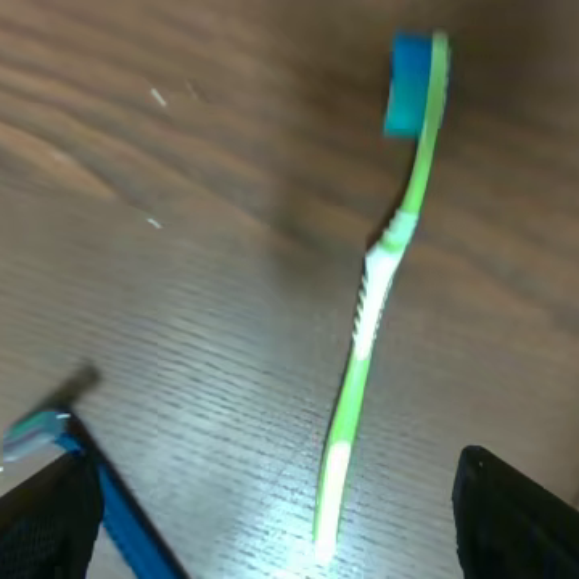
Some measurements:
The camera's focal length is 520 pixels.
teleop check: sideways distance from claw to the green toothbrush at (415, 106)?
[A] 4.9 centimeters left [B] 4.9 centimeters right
[B]
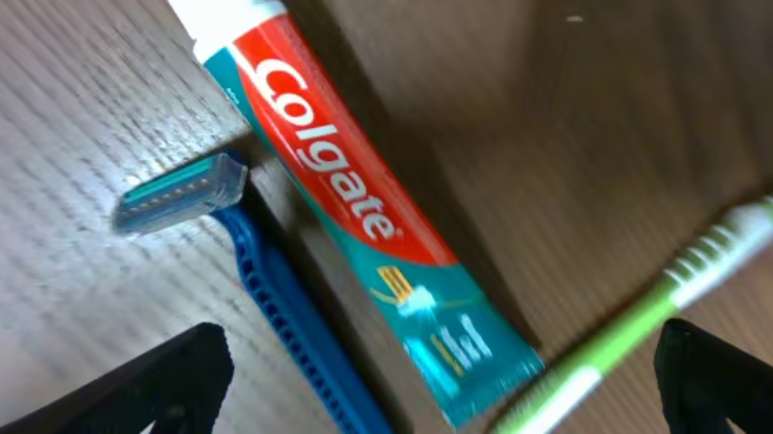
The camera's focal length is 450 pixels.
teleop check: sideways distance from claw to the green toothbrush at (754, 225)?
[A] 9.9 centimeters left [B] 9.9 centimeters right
[B]
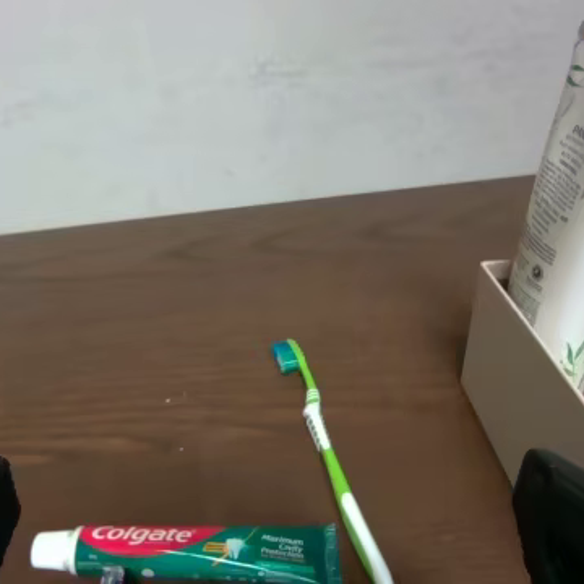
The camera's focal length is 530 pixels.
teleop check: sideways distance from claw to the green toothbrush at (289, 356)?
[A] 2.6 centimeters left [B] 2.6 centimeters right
[B]
